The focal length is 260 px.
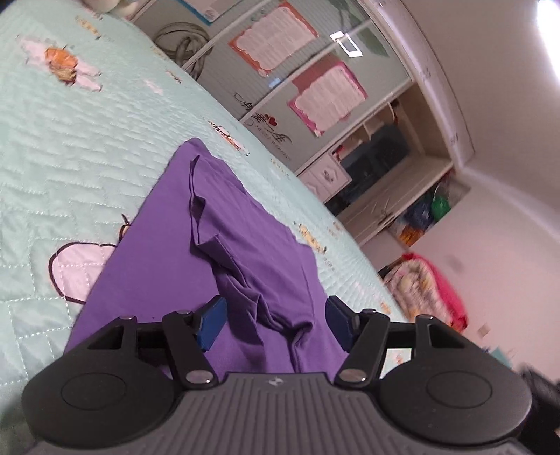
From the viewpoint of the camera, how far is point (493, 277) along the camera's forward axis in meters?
1.666

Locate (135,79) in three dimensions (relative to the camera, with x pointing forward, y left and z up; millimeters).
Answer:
(341, 243, 273)

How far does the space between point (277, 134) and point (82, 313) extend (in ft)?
7.310

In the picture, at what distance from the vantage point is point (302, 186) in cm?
127.1

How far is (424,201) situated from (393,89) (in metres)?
1.310

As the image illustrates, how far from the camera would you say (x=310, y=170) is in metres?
2.327

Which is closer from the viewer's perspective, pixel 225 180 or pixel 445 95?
pixel 225 180

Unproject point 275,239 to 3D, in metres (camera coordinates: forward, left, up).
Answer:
(0.331, 0.001, -0.003)

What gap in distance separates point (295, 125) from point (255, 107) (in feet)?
1.236

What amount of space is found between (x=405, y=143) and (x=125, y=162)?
12.684 feet

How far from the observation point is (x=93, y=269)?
0.101 meters

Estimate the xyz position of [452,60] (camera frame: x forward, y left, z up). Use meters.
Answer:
(1.643, -1.729, 1.730)

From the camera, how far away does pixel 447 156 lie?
2470 millimetres

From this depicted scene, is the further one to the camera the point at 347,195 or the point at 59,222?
the point at 347,195

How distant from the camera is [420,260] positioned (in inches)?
67.08

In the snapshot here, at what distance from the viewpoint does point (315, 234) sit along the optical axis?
0.668 meters

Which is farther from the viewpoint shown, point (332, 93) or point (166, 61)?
point (332, 93)

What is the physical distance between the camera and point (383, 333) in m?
0.082

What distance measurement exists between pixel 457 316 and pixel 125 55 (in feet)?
6.812

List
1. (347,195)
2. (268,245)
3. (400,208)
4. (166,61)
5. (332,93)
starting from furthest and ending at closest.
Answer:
(347,195) → (400,208) → (332,93) → (166,61) → (268,245)

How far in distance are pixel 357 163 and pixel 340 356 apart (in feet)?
12.403

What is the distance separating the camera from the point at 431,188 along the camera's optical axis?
260.8 cm

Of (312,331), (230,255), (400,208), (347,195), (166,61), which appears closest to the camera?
(230,255)
